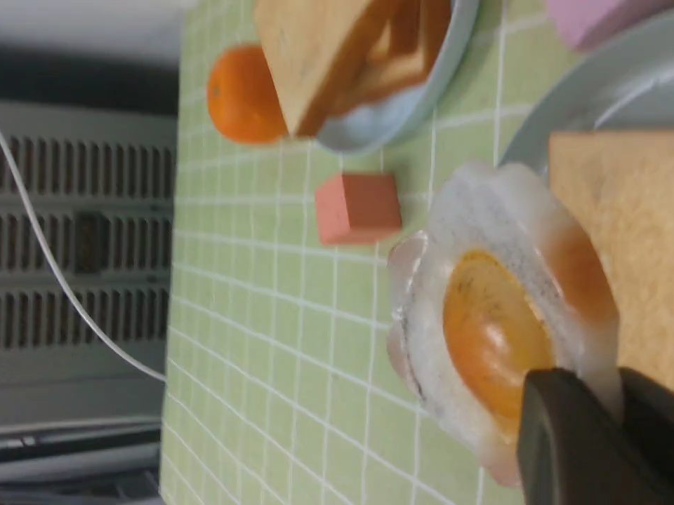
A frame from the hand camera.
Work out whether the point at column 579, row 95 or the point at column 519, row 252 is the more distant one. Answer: the point at column 579, row 95
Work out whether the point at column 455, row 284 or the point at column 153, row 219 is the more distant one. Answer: the point at column 153, row 219
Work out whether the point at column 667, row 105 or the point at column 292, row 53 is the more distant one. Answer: the point at column 292, row 53
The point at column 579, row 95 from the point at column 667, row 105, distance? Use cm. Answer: about 3.4 cm
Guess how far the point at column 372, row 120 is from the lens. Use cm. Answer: about 37.2 cm
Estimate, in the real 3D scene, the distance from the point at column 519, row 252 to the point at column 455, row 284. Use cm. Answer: about 3.4 cm
